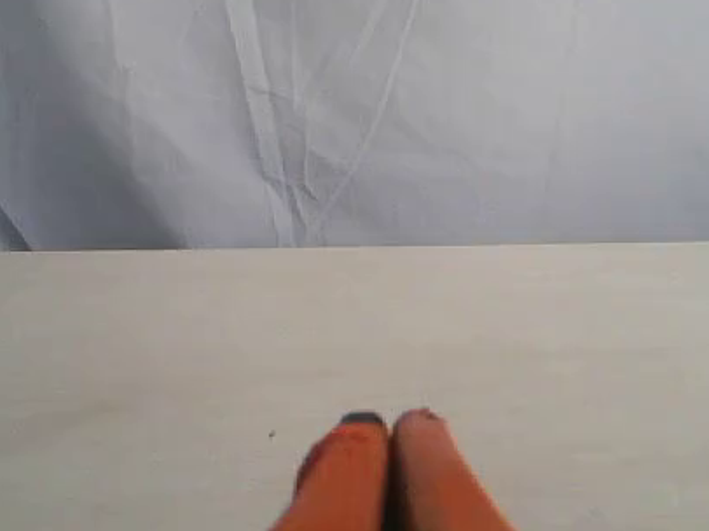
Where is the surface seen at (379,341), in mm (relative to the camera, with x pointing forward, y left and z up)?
(580, -17, -51)

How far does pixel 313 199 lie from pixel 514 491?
43.0 centimetres

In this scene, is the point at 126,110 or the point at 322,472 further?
the point at 126,110

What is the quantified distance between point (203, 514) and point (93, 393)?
0.122 metres

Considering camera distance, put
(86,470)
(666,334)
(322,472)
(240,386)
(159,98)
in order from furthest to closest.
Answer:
(159,98) → (666,334) → (240,386) → (86,470) → (322,472)

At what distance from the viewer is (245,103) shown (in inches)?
30.37

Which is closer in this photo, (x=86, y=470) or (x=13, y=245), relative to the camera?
(x=86, y=470)

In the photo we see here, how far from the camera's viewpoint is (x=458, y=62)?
780 mm

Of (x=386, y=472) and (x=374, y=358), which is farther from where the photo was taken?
(x=374, y=358)

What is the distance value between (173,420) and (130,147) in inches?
13.92

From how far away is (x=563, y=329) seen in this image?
0.610 m

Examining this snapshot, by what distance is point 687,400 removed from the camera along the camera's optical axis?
541 millimetres

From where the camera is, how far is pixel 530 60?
0.790 m

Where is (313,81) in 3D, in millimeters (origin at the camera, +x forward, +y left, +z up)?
(770, 37, 166)

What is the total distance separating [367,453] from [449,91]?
0.721 m

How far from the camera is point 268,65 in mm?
757

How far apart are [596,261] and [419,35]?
253 mm

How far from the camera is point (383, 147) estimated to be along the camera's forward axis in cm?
81.1

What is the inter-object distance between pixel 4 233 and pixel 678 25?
0.672 meters

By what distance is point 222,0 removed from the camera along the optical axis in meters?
0.726

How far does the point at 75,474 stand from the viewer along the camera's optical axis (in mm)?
454

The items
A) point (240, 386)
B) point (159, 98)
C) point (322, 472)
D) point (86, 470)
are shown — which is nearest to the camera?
point (322, 472)

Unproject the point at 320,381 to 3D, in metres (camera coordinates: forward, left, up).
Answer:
(0.536, 0.021, -0.072)
